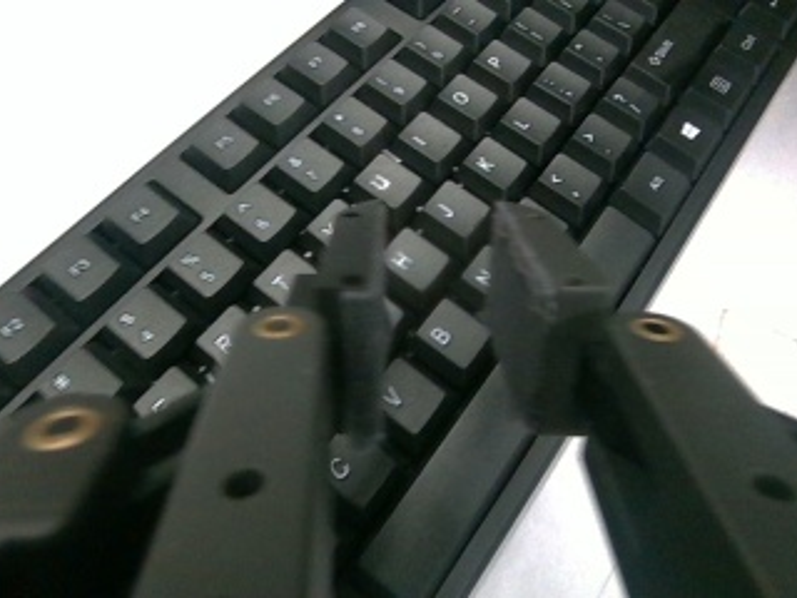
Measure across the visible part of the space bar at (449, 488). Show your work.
Real size ≈ 1.6 cm
Opposite edges: (424, 471), (485, 514)
Apparent size = √((485 - 424)² + (514 - 471)²) = 75 px
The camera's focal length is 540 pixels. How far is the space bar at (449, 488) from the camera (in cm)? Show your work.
Depth = focal length · real size / apparent size = 540 · 1.6 / 75 = 11.5 cm
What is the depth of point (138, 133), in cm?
17.0
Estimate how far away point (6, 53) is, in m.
0.181
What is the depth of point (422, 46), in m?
0.162
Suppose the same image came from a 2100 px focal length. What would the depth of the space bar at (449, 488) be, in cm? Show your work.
Depth = focal length · real size / apparent size = 2100 · 1.6 / 75 = 44.8 cm
